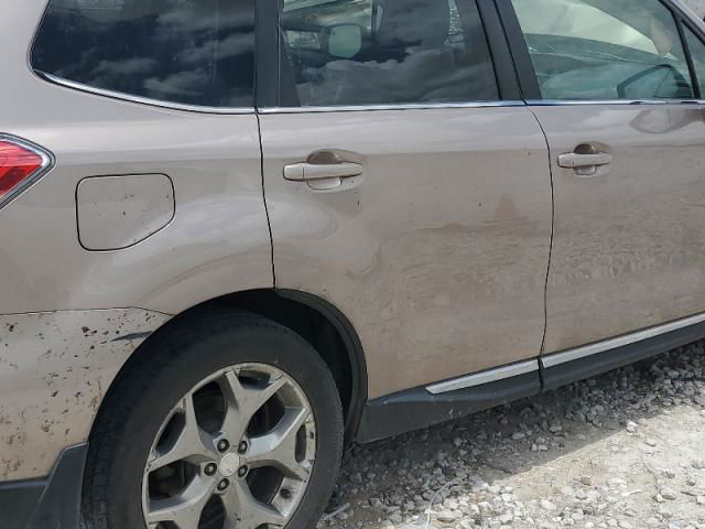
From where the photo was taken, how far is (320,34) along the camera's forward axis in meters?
3.15

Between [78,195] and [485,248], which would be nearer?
[78,195]

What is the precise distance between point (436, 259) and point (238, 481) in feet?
2.81

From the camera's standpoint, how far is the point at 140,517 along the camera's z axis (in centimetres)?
282

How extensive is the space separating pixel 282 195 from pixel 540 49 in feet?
4.13

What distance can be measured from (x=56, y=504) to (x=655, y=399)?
2690mm

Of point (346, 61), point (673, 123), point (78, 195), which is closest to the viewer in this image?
point (78, 195)

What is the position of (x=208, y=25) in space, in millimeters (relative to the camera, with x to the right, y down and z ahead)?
(-373, -619, 2918)

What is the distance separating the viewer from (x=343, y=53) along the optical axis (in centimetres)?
320

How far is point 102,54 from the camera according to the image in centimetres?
272

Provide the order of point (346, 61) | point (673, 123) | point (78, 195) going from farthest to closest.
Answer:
point (673, 123) > point (346, 61) > point (78, 195)

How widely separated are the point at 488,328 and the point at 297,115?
0.99 meters

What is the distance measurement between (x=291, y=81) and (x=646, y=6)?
175 cm

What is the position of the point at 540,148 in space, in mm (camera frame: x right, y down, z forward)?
(580, -362, 3562)

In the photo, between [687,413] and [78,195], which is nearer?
[78,195]

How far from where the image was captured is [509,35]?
11.9ft

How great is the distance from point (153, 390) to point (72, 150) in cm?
61

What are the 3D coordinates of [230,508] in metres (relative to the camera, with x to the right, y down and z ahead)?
(-0.33, 0.65, 3.04)

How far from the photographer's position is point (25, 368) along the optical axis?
2533 millimetres

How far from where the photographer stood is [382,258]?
317cm

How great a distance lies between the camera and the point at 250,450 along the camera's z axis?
9.99 ft

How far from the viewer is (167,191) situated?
8.84ft

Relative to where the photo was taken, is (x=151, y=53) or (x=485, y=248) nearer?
(x=151, y=53)
